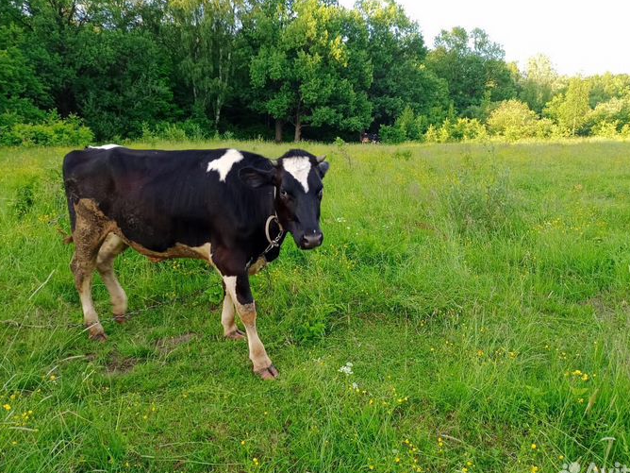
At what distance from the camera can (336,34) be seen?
36.2 metres

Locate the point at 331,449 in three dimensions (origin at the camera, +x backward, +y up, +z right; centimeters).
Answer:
(-240, -129, 10)

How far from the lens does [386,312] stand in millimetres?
4086

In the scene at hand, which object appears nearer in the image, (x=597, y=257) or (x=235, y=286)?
(x=235, y=286)

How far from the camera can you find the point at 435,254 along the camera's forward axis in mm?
4990

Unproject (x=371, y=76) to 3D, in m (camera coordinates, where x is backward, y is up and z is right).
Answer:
(-38.03, 15.21, 5.33)

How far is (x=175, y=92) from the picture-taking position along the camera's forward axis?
3520 centimetres

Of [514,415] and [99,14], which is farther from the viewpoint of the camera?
[99,14]

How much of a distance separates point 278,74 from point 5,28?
18.6m

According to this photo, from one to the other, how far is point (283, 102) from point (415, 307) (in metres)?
34.3

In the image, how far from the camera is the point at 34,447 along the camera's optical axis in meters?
2.25

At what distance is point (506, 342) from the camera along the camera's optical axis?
326 cm

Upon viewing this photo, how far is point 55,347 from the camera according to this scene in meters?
3.51

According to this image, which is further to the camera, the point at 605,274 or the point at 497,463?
the point at 605,274

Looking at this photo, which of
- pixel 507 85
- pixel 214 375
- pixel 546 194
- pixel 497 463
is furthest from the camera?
pixel 507 85

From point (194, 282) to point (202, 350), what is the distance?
4.27 ft

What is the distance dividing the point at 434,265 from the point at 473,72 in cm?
6584

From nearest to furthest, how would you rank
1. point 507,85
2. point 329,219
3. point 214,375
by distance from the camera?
point 214,375 < point 329,219 < point 507,85

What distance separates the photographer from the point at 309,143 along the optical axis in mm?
21693

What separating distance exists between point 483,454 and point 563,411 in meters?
0.63

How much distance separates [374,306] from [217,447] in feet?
7.07

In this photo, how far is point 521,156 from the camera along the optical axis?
13.9 m

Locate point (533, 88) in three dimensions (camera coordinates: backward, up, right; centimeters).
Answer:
(-6722, 2489, 3674)
